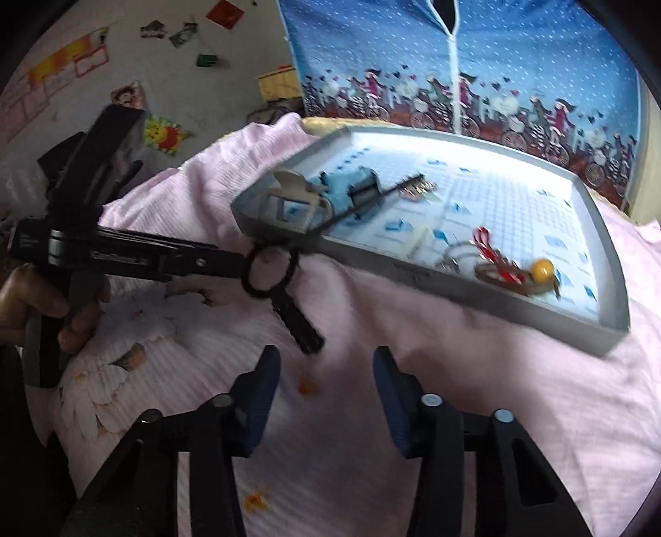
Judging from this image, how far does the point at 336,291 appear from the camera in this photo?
0.160m

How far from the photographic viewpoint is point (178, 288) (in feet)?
0.637

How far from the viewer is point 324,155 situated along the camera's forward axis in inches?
12.41

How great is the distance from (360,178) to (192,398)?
0.193 meters

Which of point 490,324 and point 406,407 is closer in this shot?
point 406,407

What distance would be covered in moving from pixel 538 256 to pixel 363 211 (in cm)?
15.6

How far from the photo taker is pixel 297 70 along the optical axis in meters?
0.898

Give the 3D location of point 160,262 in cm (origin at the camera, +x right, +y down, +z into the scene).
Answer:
(-8.5, -1.3, 11.0)

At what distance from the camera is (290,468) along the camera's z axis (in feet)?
0.281

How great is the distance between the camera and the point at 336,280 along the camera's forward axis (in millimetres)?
165

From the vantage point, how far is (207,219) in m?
0.249

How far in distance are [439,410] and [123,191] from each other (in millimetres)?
1745

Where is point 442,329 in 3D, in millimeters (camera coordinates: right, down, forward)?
(66, 24, 134)

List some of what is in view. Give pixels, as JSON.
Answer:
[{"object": "blue cloth wardrobe", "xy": [454, 61]}]

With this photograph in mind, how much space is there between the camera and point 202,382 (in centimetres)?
11.1

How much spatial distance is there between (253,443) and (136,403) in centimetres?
8.5

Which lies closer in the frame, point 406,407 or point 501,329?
point 406,407

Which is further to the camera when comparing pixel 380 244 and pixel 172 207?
pixel 172 207
